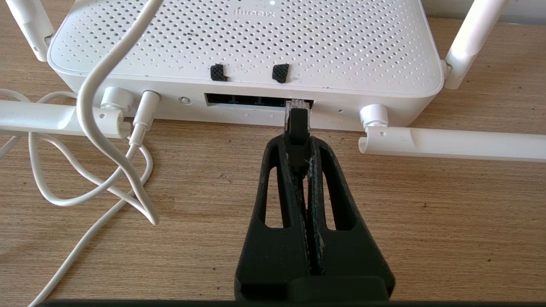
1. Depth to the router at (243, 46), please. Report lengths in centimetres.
16.0 centimetres
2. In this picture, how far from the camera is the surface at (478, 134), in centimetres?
15.3 centimetres
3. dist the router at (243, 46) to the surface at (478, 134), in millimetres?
145 millimetres
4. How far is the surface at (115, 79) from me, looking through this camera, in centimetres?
14.9 centimetres
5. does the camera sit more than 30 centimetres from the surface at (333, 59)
no
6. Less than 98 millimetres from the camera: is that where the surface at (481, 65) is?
no
